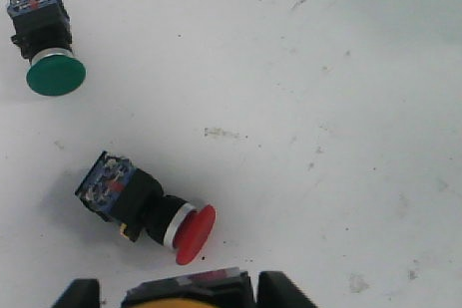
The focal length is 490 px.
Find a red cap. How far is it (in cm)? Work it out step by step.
Position in the image: (195, 229)
Edges: (176, 260), (209, 205)
Size in pixels = √((209 − 176)² + (260 − 205)²) = 64 px
True size ≈ 3.4 cm
Depth = focal length × true size / size in pixels = 490 × 3.4 / 64 = 26.0 cm
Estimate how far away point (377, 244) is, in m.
0.305
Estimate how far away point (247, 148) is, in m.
0.330
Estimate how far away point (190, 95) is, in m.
0.345
